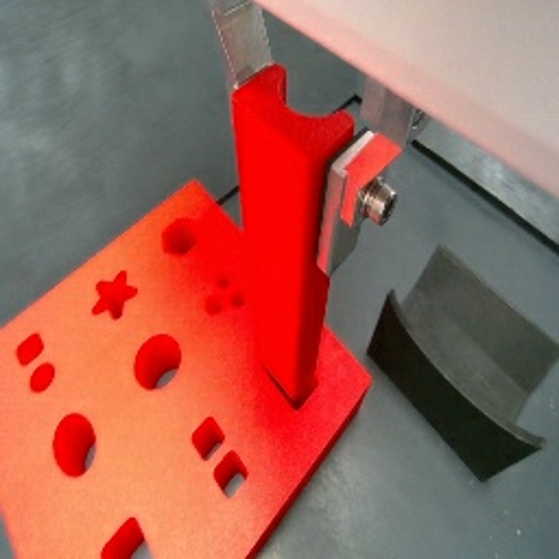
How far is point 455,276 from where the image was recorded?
1.062 ft

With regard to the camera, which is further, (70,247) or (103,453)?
(70,247)

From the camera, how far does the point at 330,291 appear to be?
1.153ft

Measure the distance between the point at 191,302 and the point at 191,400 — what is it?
65mm

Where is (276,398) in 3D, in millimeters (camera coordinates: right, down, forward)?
(2, 64, 251)

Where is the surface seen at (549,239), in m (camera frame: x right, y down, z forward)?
(0.301, -0.035, 0.369)

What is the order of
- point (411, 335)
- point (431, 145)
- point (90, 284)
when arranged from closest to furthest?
1. point (411, 335)
2. point (90, 284)
3. point (431, 145)

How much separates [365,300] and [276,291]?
0.202 meters

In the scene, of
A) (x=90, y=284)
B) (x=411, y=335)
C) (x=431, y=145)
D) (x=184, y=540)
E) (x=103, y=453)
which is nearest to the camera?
(x=184, y=540)

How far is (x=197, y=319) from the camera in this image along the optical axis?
280 millimetres

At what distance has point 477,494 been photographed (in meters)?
0.267

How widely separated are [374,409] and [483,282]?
13.4cm

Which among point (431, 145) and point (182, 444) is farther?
point (431, 145)

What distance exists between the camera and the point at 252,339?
27.2 centimetres

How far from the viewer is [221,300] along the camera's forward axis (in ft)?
0.951

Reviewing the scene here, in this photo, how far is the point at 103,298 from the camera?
0.289 metres

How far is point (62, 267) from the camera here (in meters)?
0.325

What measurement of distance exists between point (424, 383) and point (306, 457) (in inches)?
4.32

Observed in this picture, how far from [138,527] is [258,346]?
0.128 metres

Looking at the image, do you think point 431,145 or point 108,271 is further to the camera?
point 431,145

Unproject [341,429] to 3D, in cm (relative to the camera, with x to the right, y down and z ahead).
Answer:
(5.2, 8.4, 25.8)

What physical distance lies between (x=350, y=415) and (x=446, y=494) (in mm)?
91

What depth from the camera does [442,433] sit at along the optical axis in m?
0.284
